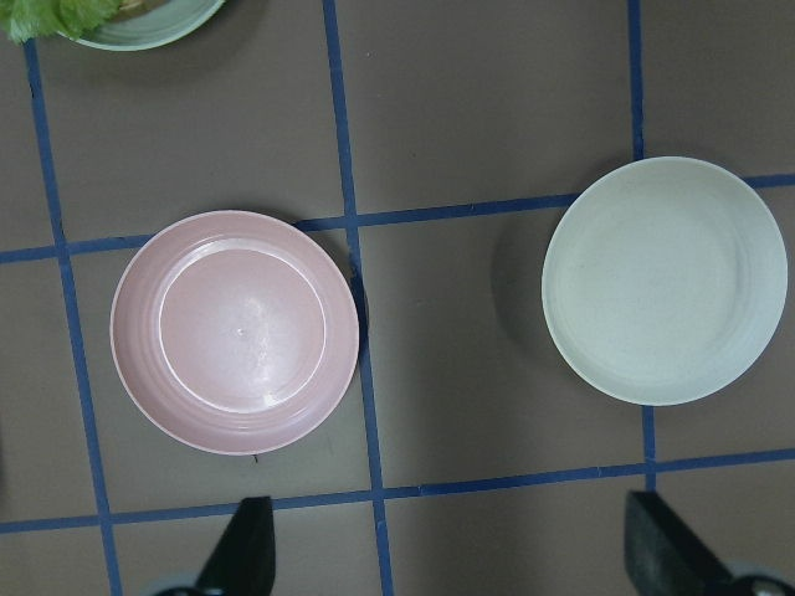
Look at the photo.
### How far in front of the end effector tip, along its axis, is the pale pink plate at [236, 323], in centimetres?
Around 33.2cm.

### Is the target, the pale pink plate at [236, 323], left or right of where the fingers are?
Left.

